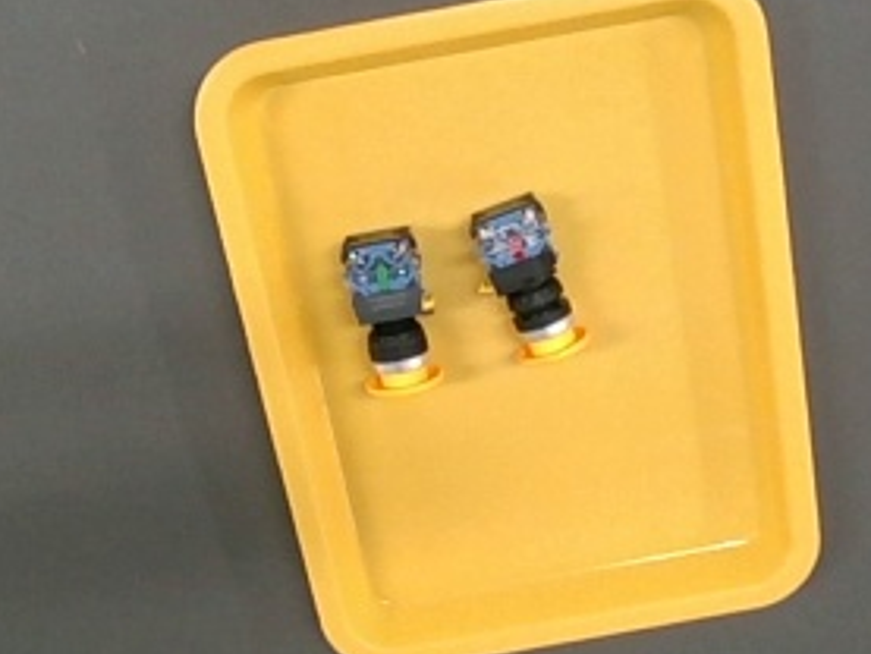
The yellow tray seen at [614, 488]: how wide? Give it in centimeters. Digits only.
26.5

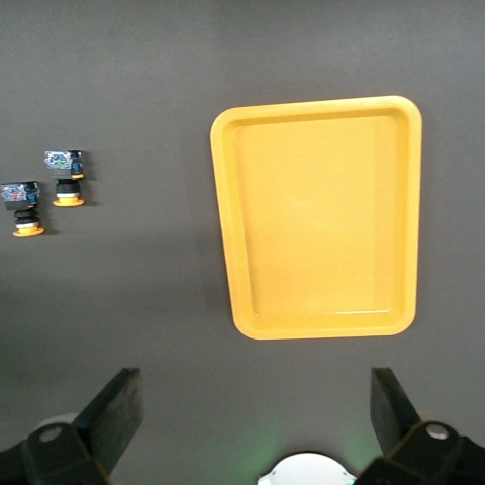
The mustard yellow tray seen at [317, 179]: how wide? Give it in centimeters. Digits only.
26.3

